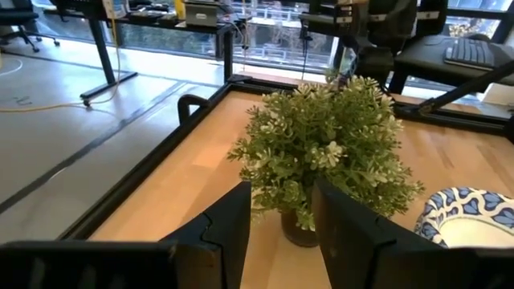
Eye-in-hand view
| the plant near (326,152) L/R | right |
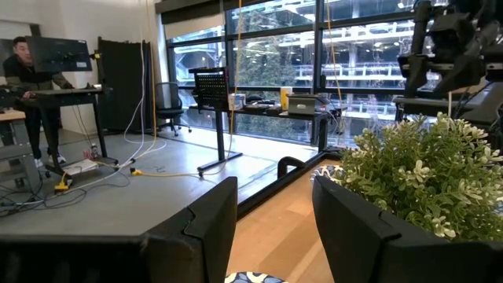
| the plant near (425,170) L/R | right |
